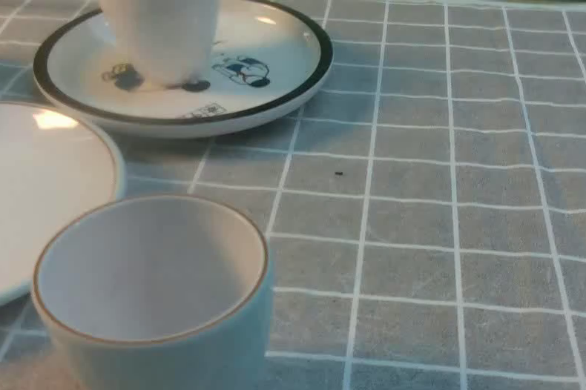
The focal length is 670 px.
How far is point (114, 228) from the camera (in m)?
0.242
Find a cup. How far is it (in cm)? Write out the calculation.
Location: (174, 358)
Endpoints: (77, 378), (263, 236)
Apparent size = √((263 - 77)² + (378 - 236)²) = 234 px
Actual size ≈ 7.5 cm
Distance from the camera = focal length · actual size / apparent size = 670 · 7.5 / 234 = 21.5 cm
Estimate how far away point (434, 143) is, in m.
0.406
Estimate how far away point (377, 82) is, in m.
0.458
